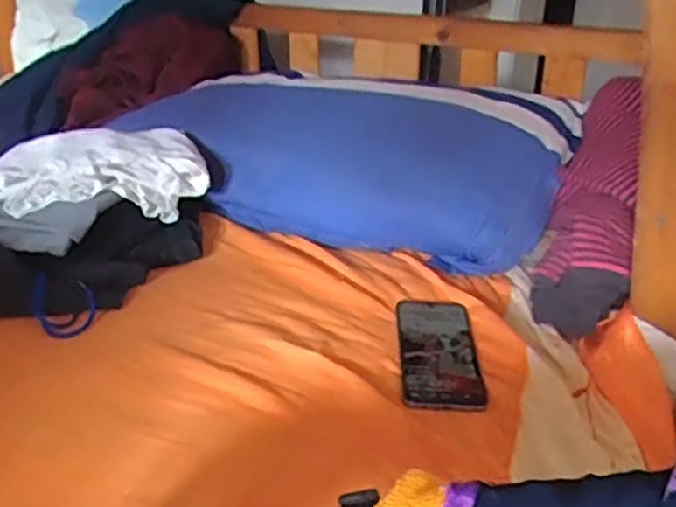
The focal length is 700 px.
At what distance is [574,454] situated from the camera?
1.864 feet

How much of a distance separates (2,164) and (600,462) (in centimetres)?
74.7

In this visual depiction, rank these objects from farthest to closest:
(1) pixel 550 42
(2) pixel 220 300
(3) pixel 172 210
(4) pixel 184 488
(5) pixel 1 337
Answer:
1. (1) pixel 550 42
2. (3) pixel 172 210
3. (2) pixel 220 300
4. (5) pixel 1 337
5. (4) pixel 184 488

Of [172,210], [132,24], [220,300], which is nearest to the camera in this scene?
[220,300]

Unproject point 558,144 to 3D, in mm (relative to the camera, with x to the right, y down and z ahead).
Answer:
(295, -146, 939)

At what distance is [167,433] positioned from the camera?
58.7cm

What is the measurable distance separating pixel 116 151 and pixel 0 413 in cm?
39.3

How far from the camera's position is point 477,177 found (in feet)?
3.009

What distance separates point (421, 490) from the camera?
0.352m

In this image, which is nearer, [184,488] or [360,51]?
[184,488]

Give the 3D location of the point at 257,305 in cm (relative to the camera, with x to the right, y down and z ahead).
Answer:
(-8.9, 5.8, 77.6)

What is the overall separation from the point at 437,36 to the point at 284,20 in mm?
300

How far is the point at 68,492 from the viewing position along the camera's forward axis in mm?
522

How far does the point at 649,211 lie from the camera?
619 millimetres

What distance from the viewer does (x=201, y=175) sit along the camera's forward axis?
0.878 meters

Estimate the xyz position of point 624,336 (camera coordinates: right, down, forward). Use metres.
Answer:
(0.275, 0.080, 0.671)

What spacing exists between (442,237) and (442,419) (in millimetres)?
335

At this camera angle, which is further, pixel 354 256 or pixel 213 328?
pixel 354 256

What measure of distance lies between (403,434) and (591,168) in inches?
17.51

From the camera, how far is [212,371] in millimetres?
661

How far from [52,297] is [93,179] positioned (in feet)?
0.513

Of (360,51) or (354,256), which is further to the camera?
(360,51)

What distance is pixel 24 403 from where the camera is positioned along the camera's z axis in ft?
2.030
